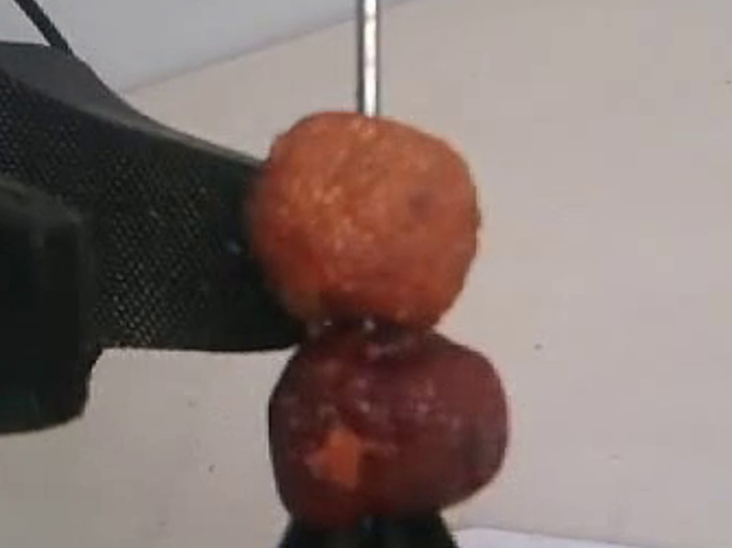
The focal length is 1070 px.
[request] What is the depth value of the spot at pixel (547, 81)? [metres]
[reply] Approx. 0.451 m
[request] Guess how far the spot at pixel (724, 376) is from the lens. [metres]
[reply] Approx. 0.329 m
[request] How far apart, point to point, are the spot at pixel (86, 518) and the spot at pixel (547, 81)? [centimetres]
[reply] Approx. 29.9 cm
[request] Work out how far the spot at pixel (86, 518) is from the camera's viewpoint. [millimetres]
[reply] Approx. 521 mm
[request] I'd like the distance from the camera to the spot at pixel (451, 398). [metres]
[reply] Approx. 0.107 m
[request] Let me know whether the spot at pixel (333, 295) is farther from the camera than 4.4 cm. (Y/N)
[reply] Y
